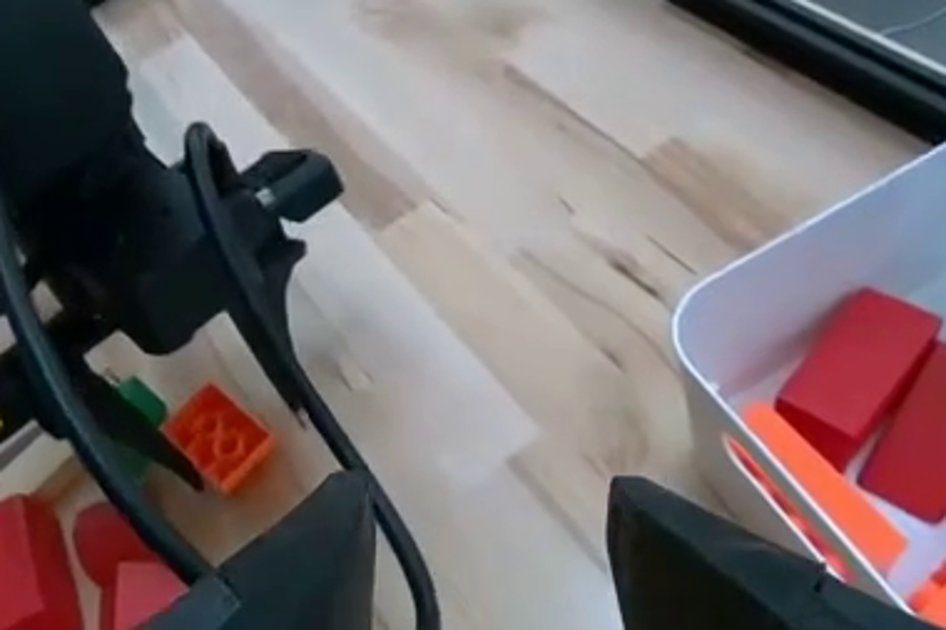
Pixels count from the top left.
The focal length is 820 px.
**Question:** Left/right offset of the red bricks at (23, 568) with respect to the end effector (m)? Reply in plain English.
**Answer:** The arm's lateral step to align the jaws with the red bricks at (23, 568) is 0.173 m left.

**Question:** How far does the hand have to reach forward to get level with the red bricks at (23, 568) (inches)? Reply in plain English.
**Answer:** Along the gripper's pointing direction, the red bricks at (23, 568) lies ahead of the fingertips by 7.2 in.

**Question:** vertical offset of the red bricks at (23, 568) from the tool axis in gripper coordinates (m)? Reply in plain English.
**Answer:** In the gripper frame, the vertical correction needed to align with the red bricks at (23, 568) is 0.136 m down.

